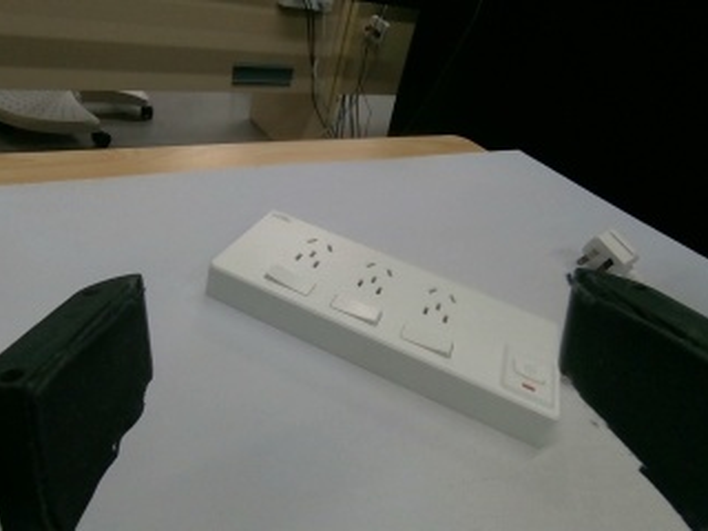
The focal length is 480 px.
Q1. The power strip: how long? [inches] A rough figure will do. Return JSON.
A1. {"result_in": 8}

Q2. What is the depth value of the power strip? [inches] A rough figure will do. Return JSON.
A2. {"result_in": 11}

